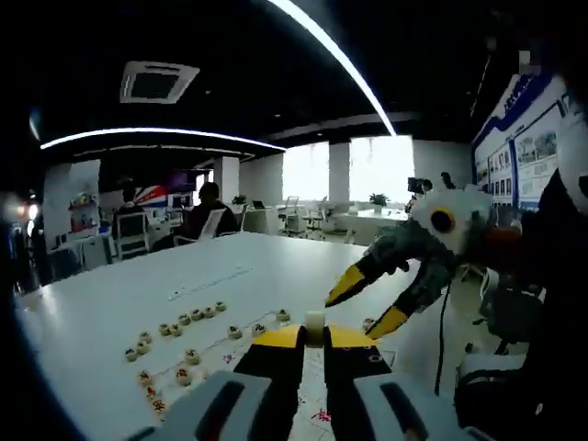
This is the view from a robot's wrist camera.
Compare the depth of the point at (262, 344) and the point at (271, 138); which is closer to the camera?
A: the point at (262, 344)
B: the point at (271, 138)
A: the point at (262, 344)
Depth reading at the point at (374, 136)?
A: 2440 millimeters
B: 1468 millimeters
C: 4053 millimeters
C: 4053 millimeters
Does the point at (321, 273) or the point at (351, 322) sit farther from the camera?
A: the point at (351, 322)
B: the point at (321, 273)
B: the point at (321, 273)
